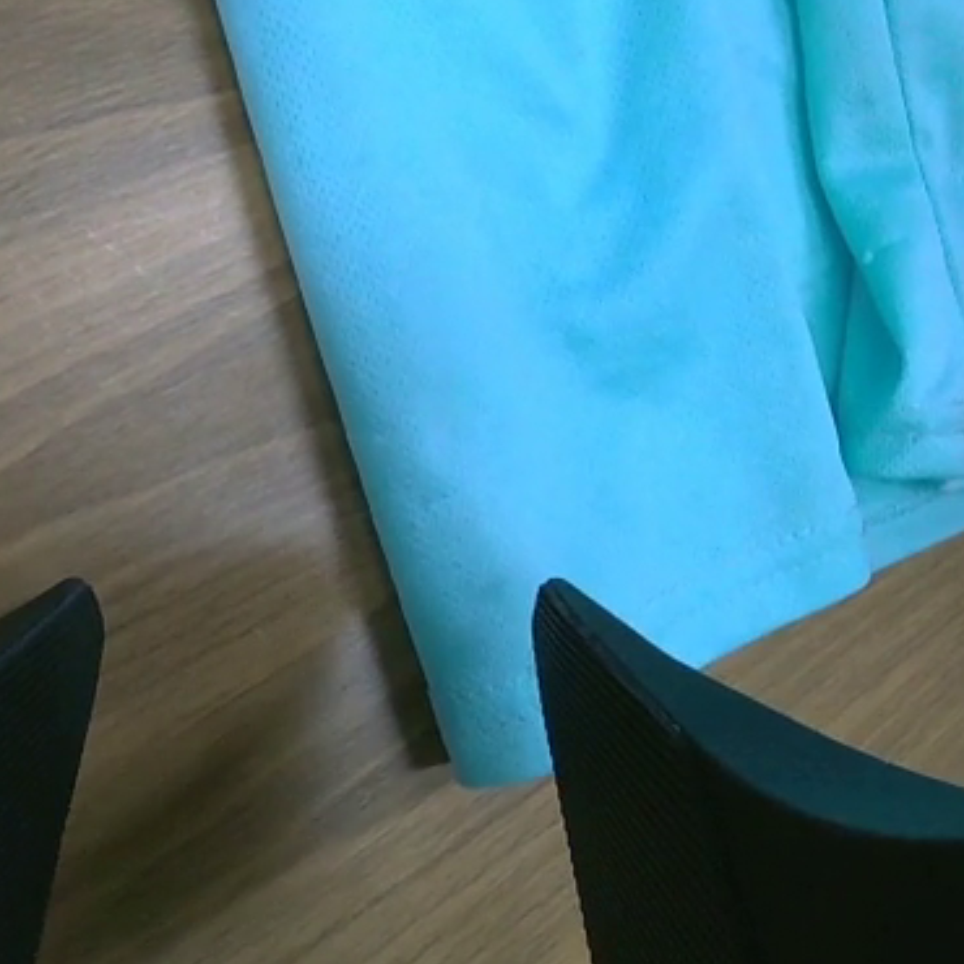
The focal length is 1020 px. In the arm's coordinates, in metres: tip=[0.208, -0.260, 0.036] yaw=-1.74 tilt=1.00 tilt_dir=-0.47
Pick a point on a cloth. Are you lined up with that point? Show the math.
Cloth: at (696, 170)
Spot straight below the gripper: (258, 597)
Gap right in the image ≈ 0.085 m
Gap up in the image ≈ 0.082 m
Image right, in the arm's axes = (cos(yaw), sin(yaw)) = (cos(-1.74), sin(-1.74)) = (-0.168, -0.986)
Image up, in the arm's axes = (-sin(yaw), cos(yaw)) = (0.986, -0.168)
Move = gap right · image right + gap up · image up = 0.085 · (-0.168, -0.986) + 0.082 · (0.986, -0.168) = (0.067, -0.098) m
New position = tip + move = (0.208, -0.260) + (0.067, -0.098) = (0.275, -0.358) m
Distance to move = √(0.067² + (-0.098)²) = 0.119 m
Lined up (within 0.02 m)? 0.119 ≥ 0.02, so no
